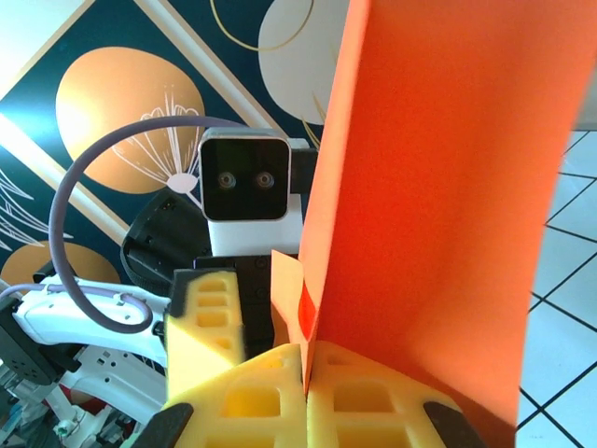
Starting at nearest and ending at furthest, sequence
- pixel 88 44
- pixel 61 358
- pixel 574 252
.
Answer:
pixel 61 358, pixel 574 252, pixel 88 44

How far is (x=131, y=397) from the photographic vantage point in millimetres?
423

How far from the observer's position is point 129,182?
667 millimetres

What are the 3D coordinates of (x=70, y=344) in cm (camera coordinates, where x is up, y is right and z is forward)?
(-13.1, -25.5, 40.8)

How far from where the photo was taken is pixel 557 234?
511 millimetres

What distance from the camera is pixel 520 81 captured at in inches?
3.08

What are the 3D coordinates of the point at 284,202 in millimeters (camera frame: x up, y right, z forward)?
(13, -7, 184)

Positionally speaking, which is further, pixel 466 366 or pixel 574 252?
pixel 574 252

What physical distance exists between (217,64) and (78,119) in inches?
10.27

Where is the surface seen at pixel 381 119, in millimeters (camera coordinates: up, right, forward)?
(24, 18, 82)

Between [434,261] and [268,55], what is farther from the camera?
[268,55]

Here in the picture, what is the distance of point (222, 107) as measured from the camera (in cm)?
68.1

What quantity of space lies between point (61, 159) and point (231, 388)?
72.6 centimetres

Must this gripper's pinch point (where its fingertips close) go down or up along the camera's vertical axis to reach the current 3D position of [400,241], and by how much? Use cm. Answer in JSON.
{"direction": "up", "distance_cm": 3.1}

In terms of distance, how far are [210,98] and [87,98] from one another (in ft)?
0.69

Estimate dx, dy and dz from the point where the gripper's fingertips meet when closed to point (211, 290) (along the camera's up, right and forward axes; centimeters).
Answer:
(0.9, -3.7, 5.6)

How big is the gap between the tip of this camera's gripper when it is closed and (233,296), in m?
0.06

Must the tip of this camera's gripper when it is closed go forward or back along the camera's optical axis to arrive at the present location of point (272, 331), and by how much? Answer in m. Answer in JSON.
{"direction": "forward", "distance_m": 0.093}

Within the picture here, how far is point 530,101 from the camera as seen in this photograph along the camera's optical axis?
78mm

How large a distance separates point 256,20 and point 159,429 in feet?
2.36

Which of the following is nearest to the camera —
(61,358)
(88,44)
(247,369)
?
(247,369)

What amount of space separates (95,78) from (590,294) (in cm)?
78.7

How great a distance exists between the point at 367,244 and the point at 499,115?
0.04m

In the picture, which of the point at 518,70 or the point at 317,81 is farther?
the point at 317,81

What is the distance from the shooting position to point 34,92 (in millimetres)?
616

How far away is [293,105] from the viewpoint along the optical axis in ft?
2.31

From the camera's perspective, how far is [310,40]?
0.68 m
